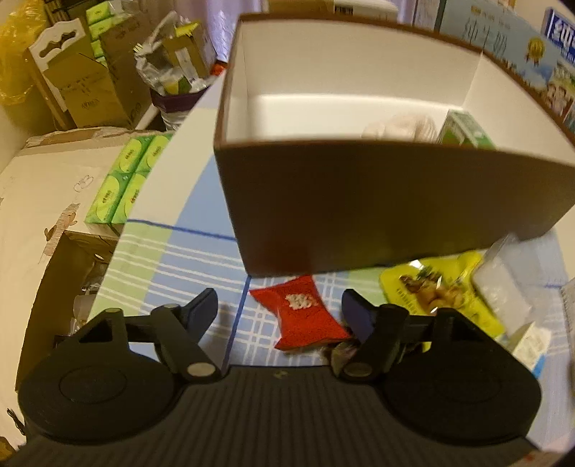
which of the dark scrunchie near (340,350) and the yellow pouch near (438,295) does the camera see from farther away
the yellow pouch
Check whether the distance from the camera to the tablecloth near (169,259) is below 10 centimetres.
no
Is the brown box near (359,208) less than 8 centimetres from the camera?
no
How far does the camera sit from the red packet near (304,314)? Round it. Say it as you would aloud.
fifteen centimetres
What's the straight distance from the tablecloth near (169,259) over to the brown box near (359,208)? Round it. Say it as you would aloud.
fifteen centimetres
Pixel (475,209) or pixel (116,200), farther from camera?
pixel (116,200)
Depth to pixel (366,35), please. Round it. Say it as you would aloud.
twenty-four centimetres
